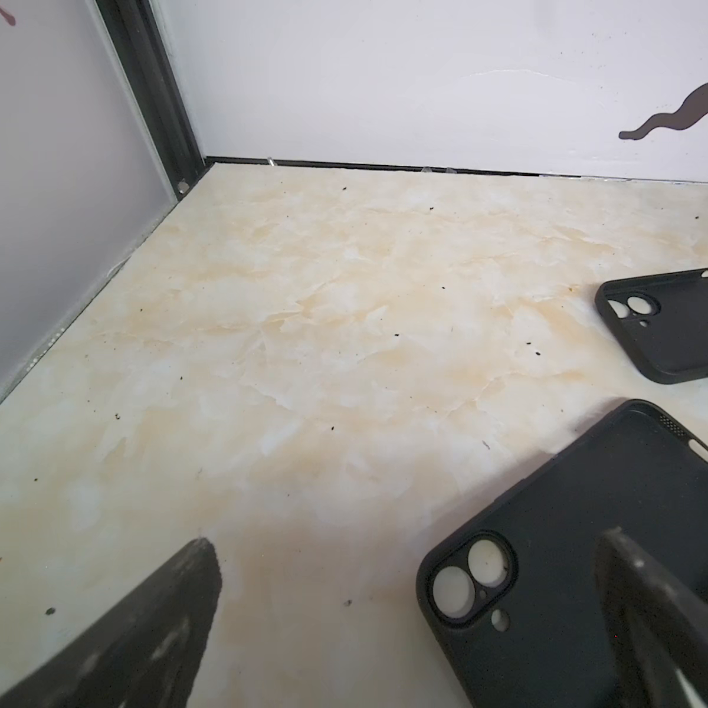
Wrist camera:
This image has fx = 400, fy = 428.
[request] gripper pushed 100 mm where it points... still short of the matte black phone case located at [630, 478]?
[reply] nope
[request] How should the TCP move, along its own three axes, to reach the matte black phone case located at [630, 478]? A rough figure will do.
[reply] right: 4 in, then down: 2 in, then forward: 3 in
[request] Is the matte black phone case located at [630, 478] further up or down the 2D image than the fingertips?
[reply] up
